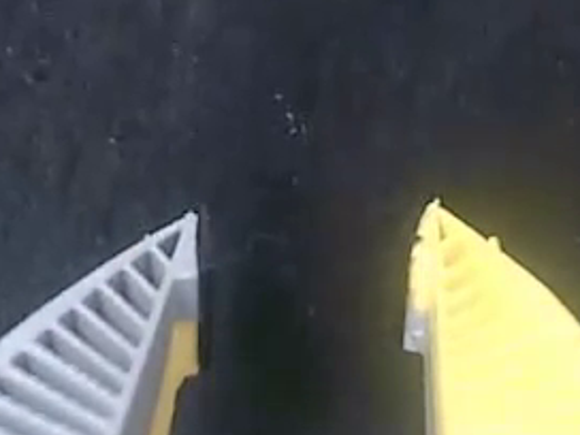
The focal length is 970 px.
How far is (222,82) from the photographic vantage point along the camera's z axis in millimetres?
137

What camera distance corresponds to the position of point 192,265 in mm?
119

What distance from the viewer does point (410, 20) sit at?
0.137 m

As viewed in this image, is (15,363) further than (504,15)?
No

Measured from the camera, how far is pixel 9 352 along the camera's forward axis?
0.102 metres

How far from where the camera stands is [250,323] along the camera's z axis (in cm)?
13.9

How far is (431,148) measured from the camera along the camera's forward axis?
138 millimetres

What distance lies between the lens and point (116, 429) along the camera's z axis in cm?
9.4

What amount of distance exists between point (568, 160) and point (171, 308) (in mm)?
61

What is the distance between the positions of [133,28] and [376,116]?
0.037 metres

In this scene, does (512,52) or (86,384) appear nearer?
(86,384)

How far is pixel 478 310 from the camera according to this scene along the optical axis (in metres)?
0.110

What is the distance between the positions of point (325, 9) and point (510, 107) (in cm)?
3.0

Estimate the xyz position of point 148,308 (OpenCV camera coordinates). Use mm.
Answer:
(-16, 10, 114)

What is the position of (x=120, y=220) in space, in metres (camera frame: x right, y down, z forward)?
(-0.024, 0.000, 0.138)

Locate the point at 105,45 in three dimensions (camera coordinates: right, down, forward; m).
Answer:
(-0.026, -0.024, 0.136)

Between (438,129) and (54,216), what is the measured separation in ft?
0.182

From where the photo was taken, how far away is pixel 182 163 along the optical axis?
137 mm

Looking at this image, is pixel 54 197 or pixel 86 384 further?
pixel 54 197

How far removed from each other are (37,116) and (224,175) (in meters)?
0.028
